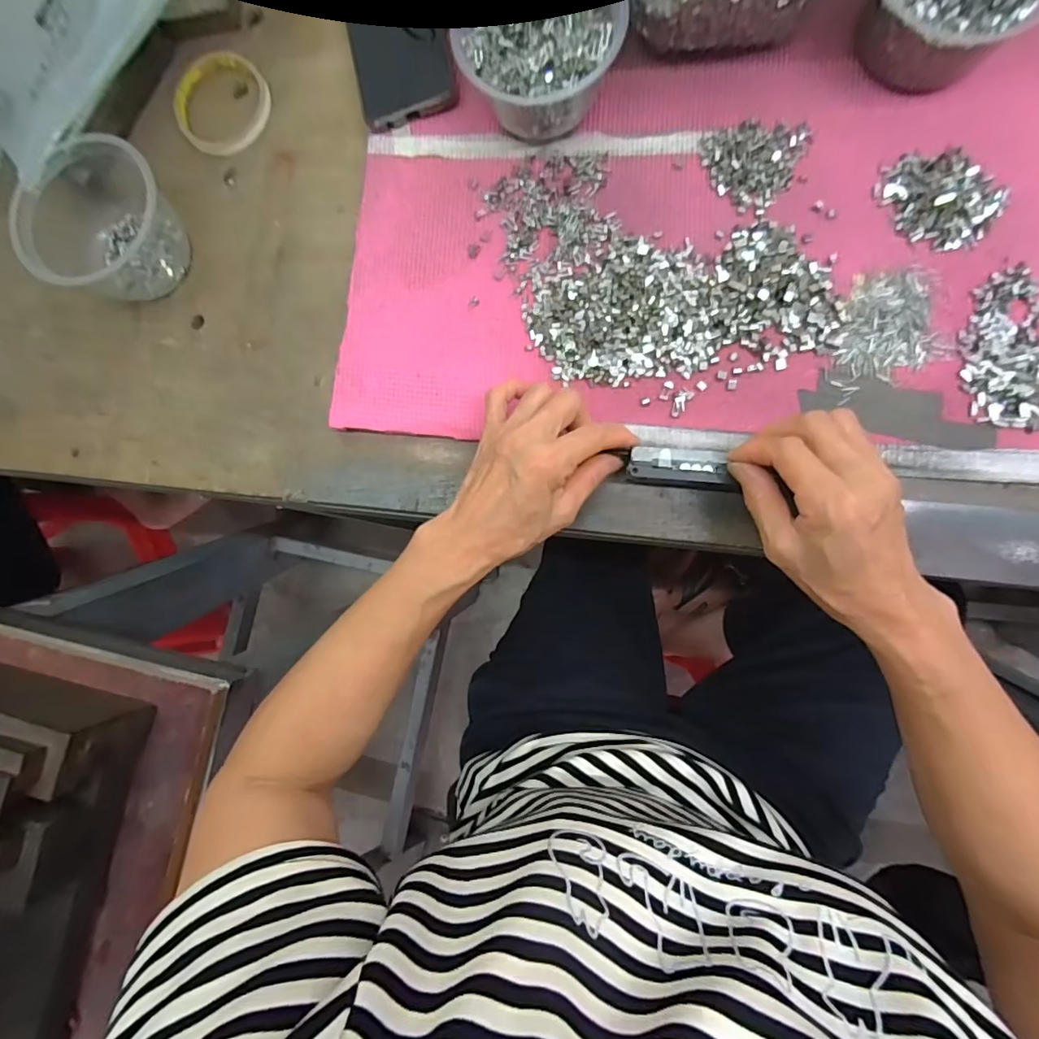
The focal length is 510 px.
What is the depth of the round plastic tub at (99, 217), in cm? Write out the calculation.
Edges: (7, 226), (184, 227)
Actual size ≈ 14.1 cm
Apparent size = √((184 - 7)² + (227 - 226)²) = 177 px
Distance from the camera = focal length × actual size / apparent size = 510 × 14.1 / 177 = 40.6 cm
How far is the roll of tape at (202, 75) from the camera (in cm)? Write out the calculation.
Edges: (222, 50), (222, 157)
Actual size ≈ 9.2 cm
Apparent size = 157 - 50 = 107 px
Distance from the camera = focal length × actual size / apparent size = 510 × 9.2 / 107 = 43.9 cm
